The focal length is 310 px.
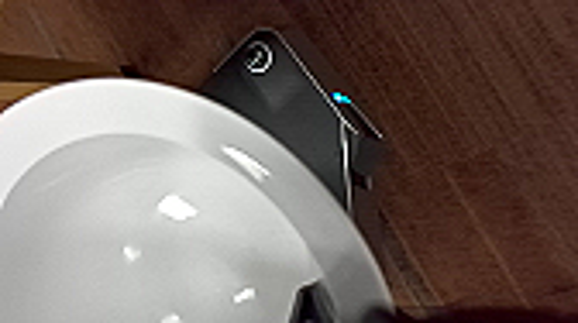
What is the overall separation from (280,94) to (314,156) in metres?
0.127

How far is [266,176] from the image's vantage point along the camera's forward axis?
0.128m

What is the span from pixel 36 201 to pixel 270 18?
0.780m

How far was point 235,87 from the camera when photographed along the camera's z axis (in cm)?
59.2

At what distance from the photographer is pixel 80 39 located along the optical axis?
110.1cm

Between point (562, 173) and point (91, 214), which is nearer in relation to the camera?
point (91, 214)

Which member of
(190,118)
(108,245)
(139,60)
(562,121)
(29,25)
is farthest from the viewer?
(29,25)

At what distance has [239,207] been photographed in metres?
0.161

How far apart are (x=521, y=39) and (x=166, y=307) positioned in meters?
0.800

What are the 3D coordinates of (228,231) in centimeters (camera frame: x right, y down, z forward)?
(-3.1, 3.7, 16.3)

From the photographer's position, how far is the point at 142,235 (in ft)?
0.529

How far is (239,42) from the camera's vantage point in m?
0.872

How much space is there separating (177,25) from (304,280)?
973 millimetres

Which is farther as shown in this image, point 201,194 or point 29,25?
point 29,25

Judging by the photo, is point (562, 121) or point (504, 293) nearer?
point (562, 121)

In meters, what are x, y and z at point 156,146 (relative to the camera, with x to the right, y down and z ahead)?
(-0.065, -0.008, 0.153)

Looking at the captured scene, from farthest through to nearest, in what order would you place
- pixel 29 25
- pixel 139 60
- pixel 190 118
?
pixel 29 25 > pixel 139 60 > pixel 190 118

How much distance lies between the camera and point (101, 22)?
3.438 ft

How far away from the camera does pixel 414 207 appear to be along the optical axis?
0.793m

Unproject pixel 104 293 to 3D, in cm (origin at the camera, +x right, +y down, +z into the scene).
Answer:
(-9.2, 6.7, 15.5)

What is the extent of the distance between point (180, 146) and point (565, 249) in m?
0.894

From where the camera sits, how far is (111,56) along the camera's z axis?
1.062 metres

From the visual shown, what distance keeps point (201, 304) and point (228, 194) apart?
0.196 feet
